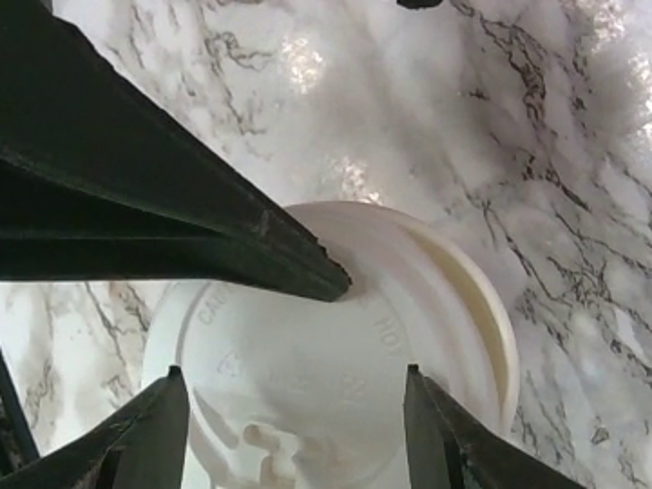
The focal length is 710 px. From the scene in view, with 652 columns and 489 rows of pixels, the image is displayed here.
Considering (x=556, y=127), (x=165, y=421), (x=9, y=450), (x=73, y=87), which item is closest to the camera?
(x=73, y=87)

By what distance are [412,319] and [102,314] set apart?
0.240 meters

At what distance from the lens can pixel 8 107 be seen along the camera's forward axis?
8.2 cm

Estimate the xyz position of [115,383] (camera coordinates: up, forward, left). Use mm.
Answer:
(-69, 351, 106)

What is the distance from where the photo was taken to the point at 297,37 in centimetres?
30.4

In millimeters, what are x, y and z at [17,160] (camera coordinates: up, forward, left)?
(10, 87, 37)

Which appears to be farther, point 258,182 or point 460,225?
point 258,182

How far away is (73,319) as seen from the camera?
363mm

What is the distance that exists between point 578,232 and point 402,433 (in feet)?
0.437

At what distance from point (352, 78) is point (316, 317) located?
0.515 feet

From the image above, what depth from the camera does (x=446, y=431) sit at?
108 mm

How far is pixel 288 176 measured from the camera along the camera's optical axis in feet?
1.005

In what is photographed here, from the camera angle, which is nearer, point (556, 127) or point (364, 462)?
point (364, 462)

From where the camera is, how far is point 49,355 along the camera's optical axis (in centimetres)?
37.1

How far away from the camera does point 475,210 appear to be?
0.271 metres

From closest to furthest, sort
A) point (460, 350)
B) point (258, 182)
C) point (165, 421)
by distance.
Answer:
point (165, 421)
point (460, 350)
point (258, 182)

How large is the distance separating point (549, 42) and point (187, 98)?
15.9 cm

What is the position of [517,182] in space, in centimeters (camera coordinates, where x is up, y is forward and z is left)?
(2.3, 26.4, -7.0)

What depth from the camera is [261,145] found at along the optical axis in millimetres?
312

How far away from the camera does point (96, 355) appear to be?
1.169 feet

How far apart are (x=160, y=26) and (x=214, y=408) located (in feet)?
0.730

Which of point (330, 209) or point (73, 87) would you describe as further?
point (330, 209)

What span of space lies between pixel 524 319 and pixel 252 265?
0.499 ft
